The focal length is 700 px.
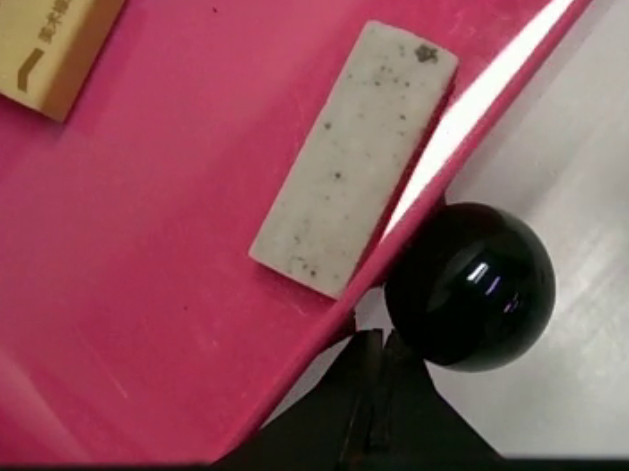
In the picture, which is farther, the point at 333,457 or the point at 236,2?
the point at 236,2

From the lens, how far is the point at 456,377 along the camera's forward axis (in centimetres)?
24.5

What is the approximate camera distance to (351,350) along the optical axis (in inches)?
5.16

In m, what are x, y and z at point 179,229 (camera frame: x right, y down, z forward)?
(-0.031, -0.001, 0.168)

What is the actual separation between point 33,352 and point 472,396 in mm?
142

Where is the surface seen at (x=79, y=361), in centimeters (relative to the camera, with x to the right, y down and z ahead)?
(-5.5, 3.0, 17.2)

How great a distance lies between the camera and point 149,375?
167mm

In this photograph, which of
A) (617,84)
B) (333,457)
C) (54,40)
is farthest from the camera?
(617,84)

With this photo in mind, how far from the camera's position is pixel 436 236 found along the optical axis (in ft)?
0.40

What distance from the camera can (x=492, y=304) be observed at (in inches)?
4.46

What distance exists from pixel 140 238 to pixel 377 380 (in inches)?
3.19

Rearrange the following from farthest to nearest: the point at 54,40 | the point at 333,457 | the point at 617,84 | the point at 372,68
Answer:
the point at 617,84
the point at 54,40
the point at 372,68
the point at 333,457

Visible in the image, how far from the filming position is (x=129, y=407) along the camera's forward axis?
0.551 ft

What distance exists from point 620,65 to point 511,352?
0.574 feet

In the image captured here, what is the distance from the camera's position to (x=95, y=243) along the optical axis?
17.4 centimetres

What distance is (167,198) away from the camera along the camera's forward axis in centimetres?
17.0

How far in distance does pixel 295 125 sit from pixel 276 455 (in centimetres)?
9.5

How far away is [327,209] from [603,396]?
0.14 metres

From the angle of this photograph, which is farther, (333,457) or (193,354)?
(193,354)

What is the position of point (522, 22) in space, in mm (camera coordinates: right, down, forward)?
(45, -46, 149)

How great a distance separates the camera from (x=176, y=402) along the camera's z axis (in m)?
0.16

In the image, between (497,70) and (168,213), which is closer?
(497,70)
